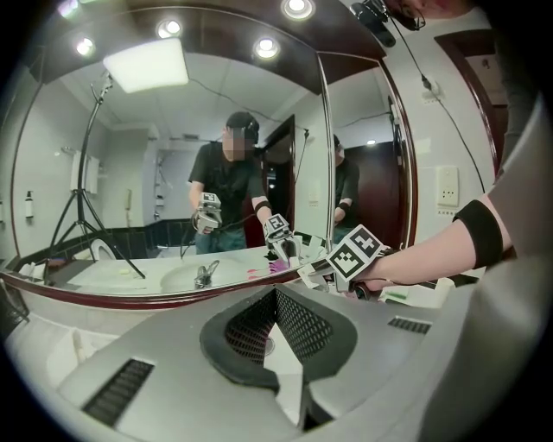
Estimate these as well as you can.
**Hey, which is nearer the camera, point [292, 152] or point [320, 125]?**
point [320, 125]

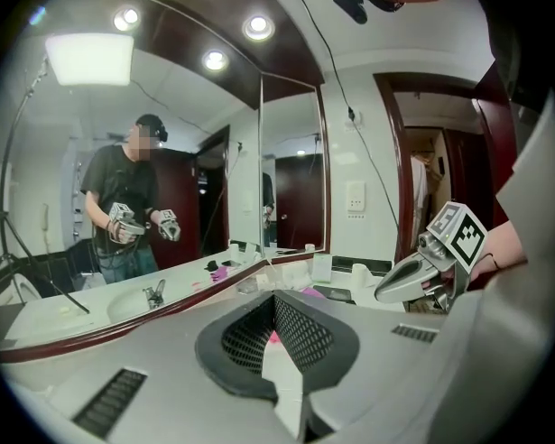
**Hey, which is nearer the camera, point [350, 221] or point [237, 134]?**
point [350, 221]

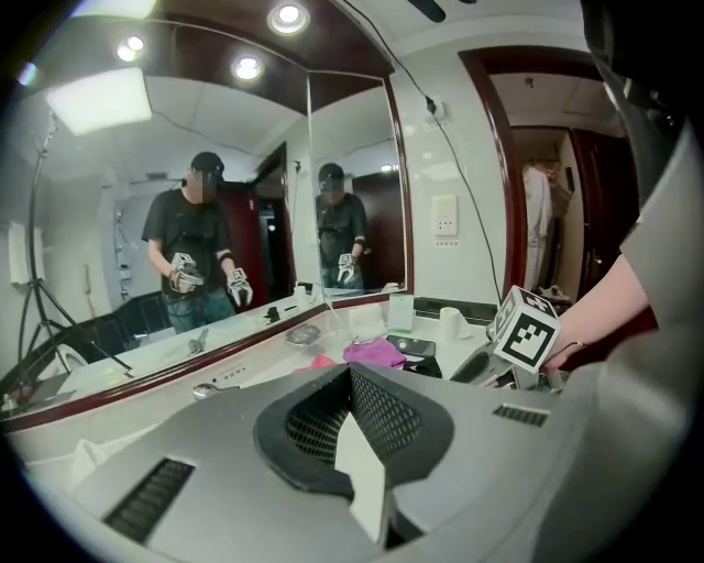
**Hey, which is nearer the camera, point [403, 179] or point [461, 323]?**
point [461, 323]

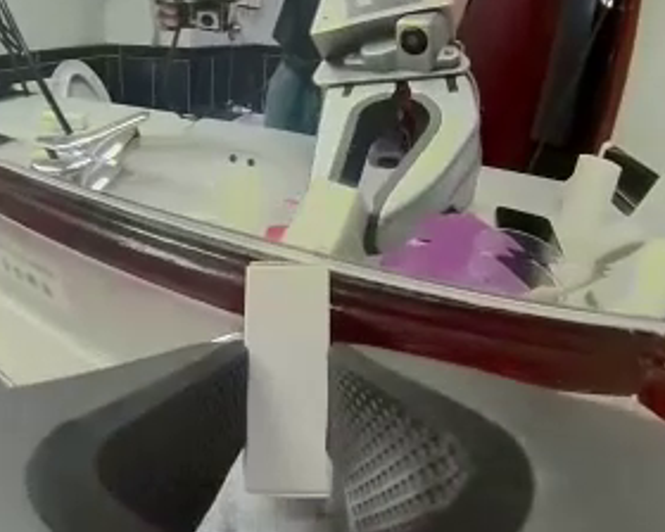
**Hey, which is nearer the camera, point [96, 89] or point [65, 195]?**
point [65, 195]

